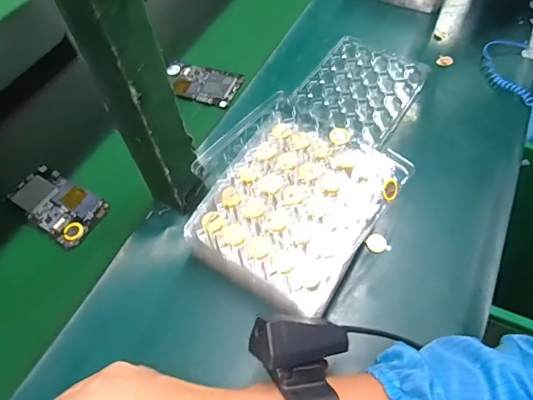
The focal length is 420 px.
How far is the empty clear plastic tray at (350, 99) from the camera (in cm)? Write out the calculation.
Edges: (288, 103), (429, 69)
True size ≈ 20.1 cm
Size in pixels = √((429 - 288)² + (103 - 69)²) = 145 px
Distance = focal length · true size / size in pixels = 420 · 20.1 / 145 = 58.2 cm
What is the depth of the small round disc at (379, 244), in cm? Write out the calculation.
Edges: (370, 234), (382, 252)
True size ≈ 2.3 cm
Size in pixels = √((382 - 370)² + (252 - 234)²) = 22 px
Distance = focal length · true size / size in pixels = 420 · 2.3 / 22 = 43.9 cm
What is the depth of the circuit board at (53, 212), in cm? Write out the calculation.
Edges: (25, 178), (92, 230)
True size ≈ 10.2 cm
Size in pixels = √((92 - 25)² + (230 - 178)²) = 85 px
Distance = focal length · true size / size in pixels = 420 · 10.2 / 85 = 50.4 cm
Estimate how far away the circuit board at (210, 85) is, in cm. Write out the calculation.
Edges: (166, 70), (240, 89)
True size ≈ 11.1 cm
Size in pixels = √((240 - 166)² + (89 - 70)²) = 76 px
Distance = focal length · true size / size in pixels = 420 · 11.1 / 76 = 61.3 cm
